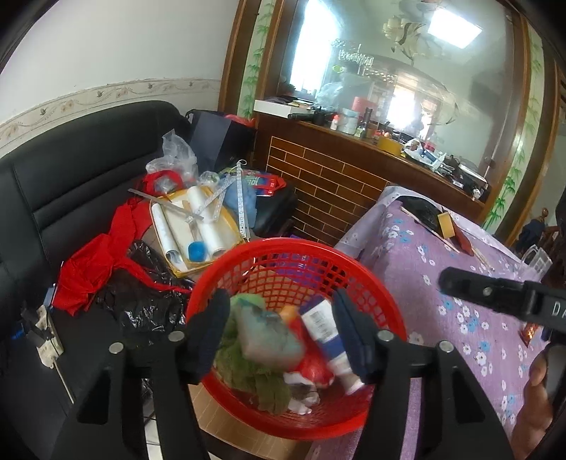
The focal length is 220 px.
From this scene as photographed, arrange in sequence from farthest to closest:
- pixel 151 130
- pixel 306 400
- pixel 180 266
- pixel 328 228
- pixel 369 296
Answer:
pixel 328 228 → pixel 151 130 → pixel 180 266 → pixel 369 296 → pixel 306 400

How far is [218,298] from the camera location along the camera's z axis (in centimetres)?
10.3

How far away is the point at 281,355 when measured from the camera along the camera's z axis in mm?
175

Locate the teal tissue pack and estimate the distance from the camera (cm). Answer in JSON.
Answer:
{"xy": [269, 336], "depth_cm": 17.8}

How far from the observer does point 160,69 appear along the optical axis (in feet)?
2.498

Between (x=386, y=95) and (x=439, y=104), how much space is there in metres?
0.270

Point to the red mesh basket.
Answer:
[357,269]

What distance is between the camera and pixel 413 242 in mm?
375

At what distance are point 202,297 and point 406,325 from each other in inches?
9.20

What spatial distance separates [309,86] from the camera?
0.953 m

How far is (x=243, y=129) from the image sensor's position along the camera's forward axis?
0.906 metres

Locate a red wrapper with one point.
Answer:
(529,332)

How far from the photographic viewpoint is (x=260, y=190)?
2.898 feet

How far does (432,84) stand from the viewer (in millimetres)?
631

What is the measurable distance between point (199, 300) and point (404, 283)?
0.912 feet

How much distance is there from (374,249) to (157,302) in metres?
0.542

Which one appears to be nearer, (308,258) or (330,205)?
(308,258)

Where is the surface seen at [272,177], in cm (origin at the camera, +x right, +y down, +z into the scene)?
(-4.2, -26.6, 96.2)

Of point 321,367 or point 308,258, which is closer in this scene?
point 321,367

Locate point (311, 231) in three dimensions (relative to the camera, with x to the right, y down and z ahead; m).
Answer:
(0.156, -0.026, 1.115)

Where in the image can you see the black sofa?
(70, 166)

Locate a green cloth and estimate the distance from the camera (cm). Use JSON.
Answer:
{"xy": [261, 382], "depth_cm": 16.5}
